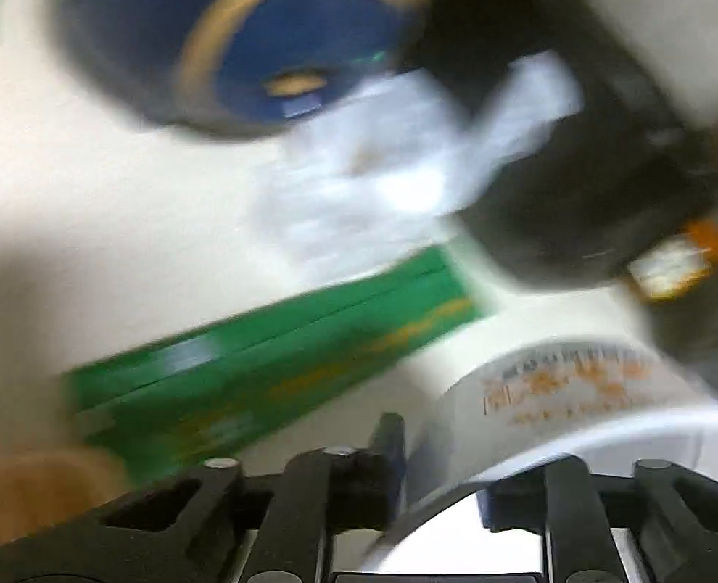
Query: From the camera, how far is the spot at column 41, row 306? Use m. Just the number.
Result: 0.200
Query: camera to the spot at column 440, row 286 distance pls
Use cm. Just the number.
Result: 31.6
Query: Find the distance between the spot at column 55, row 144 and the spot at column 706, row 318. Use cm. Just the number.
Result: 60.5
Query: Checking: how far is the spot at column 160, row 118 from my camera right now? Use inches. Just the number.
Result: 10.8
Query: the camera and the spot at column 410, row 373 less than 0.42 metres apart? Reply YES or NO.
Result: YES
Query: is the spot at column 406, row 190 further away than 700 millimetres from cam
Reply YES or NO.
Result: NO
